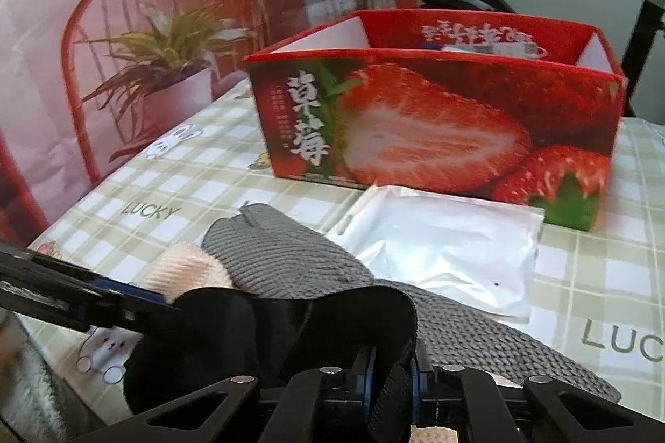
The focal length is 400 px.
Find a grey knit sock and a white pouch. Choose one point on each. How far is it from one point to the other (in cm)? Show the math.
Grey knit sock: at (270, 256), depth ≈ 26.2 cm
White pouch: at (468, 251), depth ≈ 27.4 cm
Gap across the image ≈ 13.4 cm
Depth gap = 27.4 - 26.2 = 1.2 cm
Distance = sqrt(gap across the image^2 + depth gap^2) = sqrt(13.4^2 + 1.2^2) = 13.5 cm
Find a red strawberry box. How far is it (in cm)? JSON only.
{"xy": [489, 105], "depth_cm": 26.0}
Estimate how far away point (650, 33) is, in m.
0.724
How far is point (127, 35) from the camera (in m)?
0.472
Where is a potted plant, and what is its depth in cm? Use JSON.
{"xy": [166, 76], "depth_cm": 56.6}
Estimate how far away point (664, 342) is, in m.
0.208
